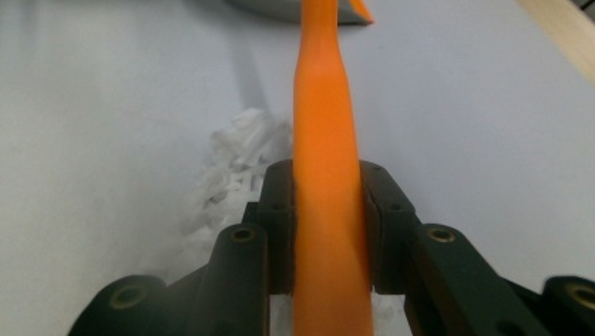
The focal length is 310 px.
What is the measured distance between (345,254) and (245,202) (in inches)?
4.36

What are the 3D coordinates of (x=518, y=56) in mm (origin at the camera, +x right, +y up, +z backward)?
(189, 95, -262)

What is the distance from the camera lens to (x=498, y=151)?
0.697ft

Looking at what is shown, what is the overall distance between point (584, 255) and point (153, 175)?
25.9 cm

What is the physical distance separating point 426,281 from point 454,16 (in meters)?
0.299

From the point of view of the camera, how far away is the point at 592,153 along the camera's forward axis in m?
0.218

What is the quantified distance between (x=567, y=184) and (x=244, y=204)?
21.2 centimetres

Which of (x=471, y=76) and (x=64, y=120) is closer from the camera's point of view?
(x=64, y=120)

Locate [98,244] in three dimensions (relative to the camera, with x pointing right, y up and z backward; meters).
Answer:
(-0.105, -0.040, -0.163)

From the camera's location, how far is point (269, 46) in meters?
0.245

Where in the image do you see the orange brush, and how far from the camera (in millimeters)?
(325, 138), 81 millimeters

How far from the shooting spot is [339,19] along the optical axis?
10.01 inches

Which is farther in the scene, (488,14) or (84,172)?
(488,14)

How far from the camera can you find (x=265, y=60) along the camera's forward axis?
0.237 metres

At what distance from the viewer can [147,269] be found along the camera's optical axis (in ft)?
0.520

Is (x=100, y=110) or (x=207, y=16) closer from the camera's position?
(x=100, y=110)

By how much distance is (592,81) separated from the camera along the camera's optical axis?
0.279 meters

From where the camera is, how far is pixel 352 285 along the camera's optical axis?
0.246 ft
